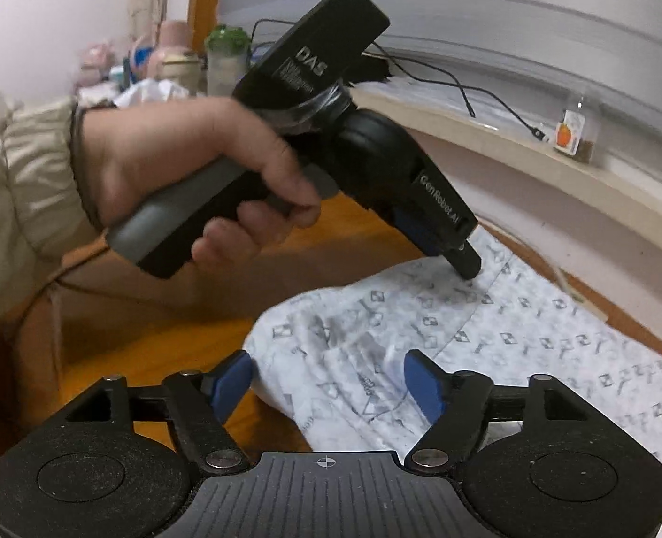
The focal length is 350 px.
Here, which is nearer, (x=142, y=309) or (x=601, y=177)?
(x=142, y=309)

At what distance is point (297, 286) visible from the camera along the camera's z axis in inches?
9.96

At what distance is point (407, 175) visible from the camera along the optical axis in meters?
0.15

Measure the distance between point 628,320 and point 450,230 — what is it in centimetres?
26.1

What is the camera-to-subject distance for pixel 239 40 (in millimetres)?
551

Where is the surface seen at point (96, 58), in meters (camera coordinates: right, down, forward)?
(-1.091, -0.984, 1.152)

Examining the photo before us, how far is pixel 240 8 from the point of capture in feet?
2.46

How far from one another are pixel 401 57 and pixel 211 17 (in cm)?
77.7

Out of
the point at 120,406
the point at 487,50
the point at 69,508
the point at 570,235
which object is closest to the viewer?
the point at 69,508

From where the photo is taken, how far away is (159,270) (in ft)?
0.57

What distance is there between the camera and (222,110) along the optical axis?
14.6 cm

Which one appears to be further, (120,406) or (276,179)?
(276,179)

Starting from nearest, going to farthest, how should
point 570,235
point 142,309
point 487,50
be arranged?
point 142,309, point 570,235, point 487,50

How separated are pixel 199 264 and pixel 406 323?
11.9 cm

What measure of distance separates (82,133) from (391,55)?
490mm

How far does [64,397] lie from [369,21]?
0.834 feet

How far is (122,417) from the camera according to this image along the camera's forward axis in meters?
0.06

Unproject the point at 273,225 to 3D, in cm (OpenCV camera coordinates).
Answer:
(-3.0, -2.2, 17.9)

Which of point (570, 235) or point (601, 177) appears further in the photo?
point (570, 235)

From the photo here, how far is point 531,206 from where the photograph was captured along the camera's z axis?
1.115 ft

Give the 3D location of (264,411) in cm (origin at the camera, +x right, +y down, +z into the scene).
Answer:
(-3.3, 7.2, 16.6)

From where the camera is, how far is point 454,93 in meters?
0.42

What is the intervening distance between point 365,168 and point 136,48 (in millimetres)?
987
